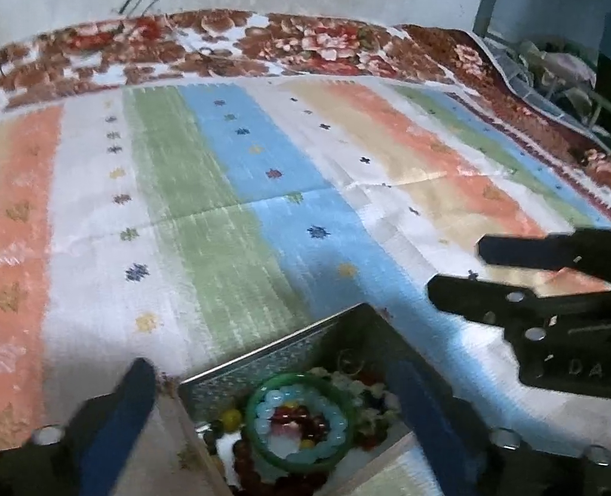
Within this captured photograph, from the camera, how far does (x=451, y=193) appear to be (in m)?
0.51

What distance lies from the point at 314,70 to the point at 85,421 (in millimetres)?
916

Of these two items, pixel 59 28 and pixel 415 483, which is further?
pixel 59 28

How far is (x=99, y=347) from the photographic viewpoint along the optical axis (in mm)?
245

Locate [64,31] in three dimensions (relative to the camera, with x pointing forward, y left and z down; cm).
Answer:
(73.6, 65.8, -63.1)

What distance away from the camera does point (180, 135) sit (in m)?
0.50

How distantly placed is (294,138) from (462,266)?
12.08 inches

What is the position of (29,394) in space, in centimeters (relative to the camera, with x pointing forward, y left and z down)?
(19.6, 20.1, 10.5)

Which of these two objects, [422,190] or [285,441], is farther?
[422,190]

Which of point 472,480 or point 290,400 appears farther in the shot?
point 290,400

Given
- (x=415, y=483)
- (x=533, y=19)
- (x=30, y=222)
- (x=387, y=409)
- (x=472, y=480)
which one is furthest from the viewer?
(x=533, y=19)

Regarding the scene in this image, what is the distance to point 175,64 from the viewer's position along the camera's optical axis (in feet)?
2.41

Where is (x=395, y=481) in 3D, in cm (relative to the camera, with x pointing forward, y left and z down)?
(20.8, -6.5, 15.7)

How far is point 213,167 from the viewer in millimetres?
452

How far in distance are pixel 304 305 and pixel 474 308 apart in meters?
0.19

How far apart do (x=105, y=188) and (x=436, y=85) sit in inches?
38.00

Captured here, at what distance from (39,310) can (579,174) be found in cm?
108.1

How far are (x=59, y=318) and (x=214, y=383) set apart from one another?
6.39 inches

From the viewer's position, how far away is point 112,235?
337 mm

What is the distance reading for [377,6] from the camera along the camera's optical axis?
1084 millimetres

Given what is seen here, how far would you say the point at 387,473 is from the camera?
0.699 feet

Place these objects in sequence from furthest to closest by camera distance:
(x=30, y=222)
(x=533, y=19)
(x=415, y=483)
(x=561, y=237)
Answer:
1. (x=533, y=19)
2. (x=30, y=222)
3. (x=415, y=483)
4. (x=561, y=237)

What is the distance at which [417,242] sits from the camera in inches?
16.11
